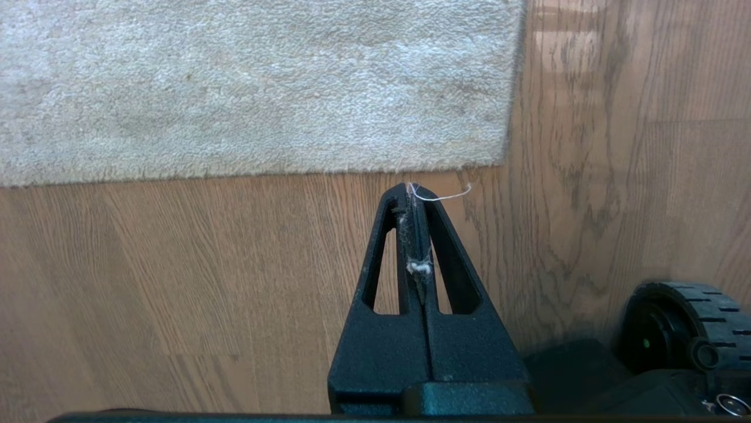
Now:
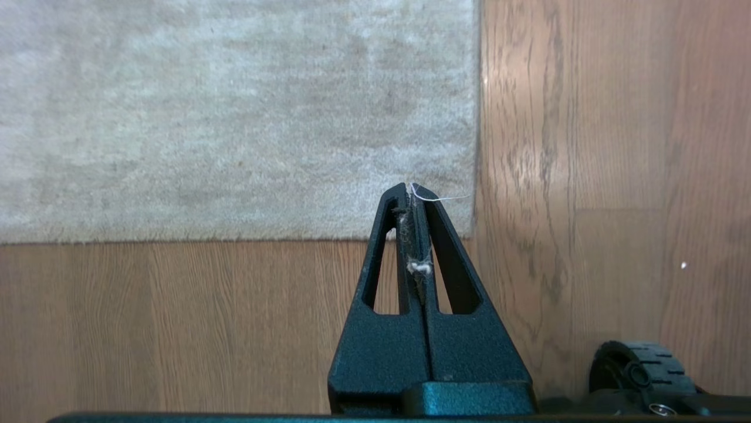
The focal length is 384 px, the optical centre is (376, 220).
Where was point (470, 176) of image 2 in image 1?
[507, 83]
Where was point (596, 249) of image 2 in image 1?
[664, 173]
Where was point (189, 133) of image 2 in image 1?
[108, 33]
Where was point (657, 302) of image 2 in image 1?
[726, 234]
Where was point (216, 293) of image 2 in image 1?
[194, 237]
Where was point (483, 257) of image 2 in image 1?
[515, 187]
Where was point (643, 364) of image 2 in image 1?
[703, 323]
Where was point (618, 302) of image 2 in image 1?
[676, 235]
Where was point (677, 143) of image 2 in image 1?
out of view
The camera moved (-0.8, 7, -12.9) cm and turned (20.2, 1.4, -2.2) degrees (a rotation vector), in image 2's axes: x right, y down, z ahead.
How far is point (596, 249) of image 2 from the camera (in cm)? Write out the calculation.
Same point in image 1: (664, 173)
Lens distortion: small
Corrected for the turn = (664, 173) rotated by (-20.2, -1.4, 2.2) degrees = (655, 321)
Shift in y = 321 - 249 = 72 px
Pixels from centre = 321 - 220 = 101 px
Depth = (focal length × move down - pixels from centre × move ahead) / shift = (384 × 7 - 101 × (-12.9)) / 72 = (2688 - (-1302.9)) / 72 = 3990.9 / 72 = 55.4 cm
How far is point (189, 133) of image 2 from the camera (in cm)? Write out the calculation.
Same point in image 1: (108, 33)
Lens distortion: small
Corrected for the turn = (108, 33) rotated by (-20.2, -1.4, 2.2) degrees = (126, 170)
Shift in x = 126 - 189 = -63 px
Pixels from centre = 126 - 376 = -250 px
Depth = (focal length × move right - pixels from centre × move ahead) / shift = (384 × (-0.8) - (-250) × (-12.9)) / (-63) = (-307.2 - 3225) / (-63) = -3532.2 / (-63) = 56.1 cm
